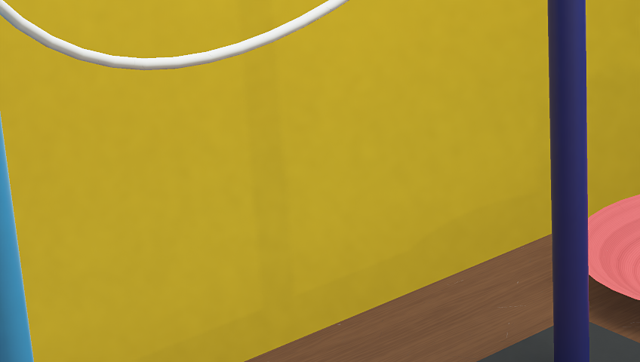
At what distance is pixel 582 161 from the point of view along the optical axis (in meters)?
1.047

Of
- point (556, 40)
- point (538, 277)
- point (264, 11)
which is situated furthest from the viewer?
point (264, 11)

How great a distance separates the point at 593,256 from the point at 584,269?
0.169 metres

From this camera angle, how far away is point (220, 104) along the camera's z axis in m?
1.335

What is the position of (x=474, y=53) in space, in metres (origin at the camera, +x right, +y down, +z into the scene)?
(0.118, -0.097, 1.476)

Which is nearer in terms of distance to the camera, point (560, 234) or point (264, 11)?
point (560, 234)

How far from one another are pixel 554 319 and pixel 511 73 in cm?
44.8

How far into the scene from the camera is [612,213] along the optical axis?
1290mm

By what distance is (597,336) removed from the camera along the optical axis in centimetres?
114.3

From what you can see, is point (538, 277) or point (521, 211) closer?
point (538, 277)

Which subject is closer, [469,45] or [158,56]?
[158,56]

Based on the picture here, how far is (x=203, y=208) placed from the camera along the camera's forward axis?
4.431ft

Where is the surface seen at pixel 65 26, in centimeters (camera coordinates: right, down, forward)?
(-16.3, -9.9, 124.0)

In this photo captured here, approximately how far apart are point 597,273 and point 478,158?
314 mm

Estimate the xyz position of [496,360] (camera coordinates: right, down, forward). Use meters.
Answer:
(0.103, 0.104, 1.124)

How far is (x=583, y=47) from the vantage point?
1.023m

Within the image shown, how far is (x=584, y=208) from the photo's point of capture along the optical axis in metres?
1.059

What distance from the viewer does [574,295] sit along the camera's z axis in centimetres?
107.5

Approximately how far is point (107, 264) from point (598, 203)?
0.485 meters

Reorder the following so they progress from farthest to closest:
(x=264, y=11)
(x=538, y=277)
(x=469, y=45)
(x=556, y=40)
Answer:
1. (x=469, y=45)
2. (x=264, y=11)
3. (x=538, y=277)
4. (x=556, y=40)

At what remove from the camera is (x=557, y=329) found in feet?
3.572

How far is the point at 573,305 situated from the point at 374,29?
388mm
